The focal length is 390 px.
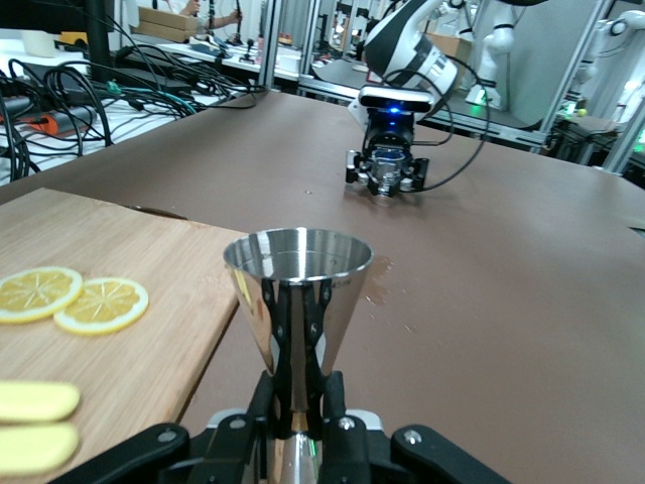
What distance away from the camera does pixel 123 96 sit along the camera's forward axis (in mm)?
787

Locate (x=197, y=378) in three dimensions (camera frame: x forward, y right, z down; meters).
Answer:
(0.254, -0.084, 0.086)

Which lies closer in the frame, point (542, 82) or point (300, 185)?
point (300, 185)

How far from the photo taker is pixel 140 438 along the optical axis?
0.357 feet

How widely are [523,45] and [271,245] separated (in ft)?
8.726

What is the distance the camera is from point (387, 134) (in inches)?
23.04

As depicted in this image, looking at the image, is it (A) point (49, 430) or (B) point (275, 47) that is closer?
(A) point (49, 430)

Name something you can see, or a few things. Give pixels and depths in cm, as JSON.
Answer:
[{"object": "steel jigger", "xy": [295, 301], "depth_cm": 10.8}]

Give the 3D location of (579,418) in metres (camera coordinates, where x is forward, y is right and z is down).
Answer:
(0.300, 0.197, 0.134)

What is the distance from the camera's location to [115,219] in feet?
1.253

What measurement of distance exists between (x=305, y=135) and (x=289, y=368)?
81.9 cm

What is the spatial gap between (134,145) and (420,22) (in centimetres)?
50.3

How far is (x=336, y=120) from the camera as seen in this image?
3.630 ft

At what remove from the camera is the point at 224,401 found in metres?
0.249

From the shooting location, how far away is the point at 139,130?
0.703 m

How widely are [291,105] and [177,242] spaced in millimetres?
909

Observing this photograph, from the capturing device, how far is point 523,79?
7.163 feet
